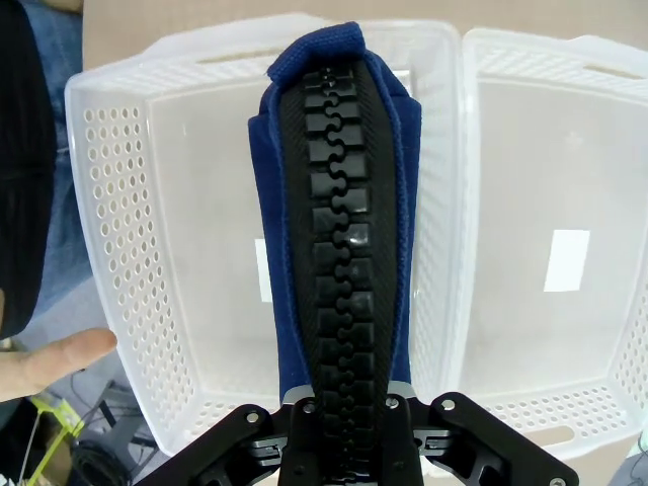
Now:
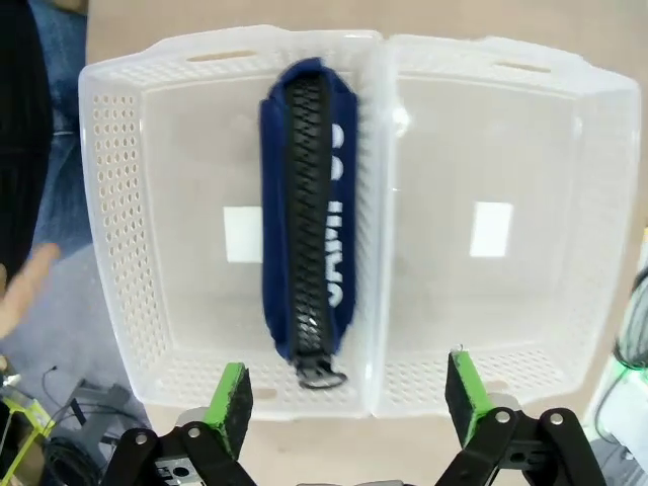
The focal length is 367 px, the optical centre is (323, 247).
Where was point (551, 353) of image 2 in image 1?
[614, 390]
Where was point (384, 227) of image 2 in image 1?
[460, 279]
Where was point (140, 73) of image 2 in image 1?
[141, 81]
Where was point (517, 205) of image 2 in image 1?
[594, 233]
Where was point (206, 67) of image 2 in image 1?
[224, 69]
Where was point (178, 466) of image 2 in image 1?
on the gripper
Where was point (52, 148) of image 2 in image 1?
[56, 166]
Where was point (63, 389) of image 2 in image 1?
[92, 390]
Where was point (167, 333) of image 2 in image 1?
[194, 376]
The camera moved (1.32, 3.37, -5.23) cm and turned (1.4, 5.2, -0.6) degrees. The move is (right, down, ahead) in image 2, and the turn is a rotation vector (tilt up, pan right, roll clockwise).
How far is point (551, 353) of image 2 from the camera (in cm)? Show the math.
Same point in image 1: (614, 390)
Lens distortion: too large to triangulate
Depth by eye: about 32.5 cm
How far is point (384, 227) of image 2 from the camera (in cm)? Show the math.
Same point in image 1: (460, 279)
Lens distortion: too large to triangulate
Depth by eye: about 23.1 cm
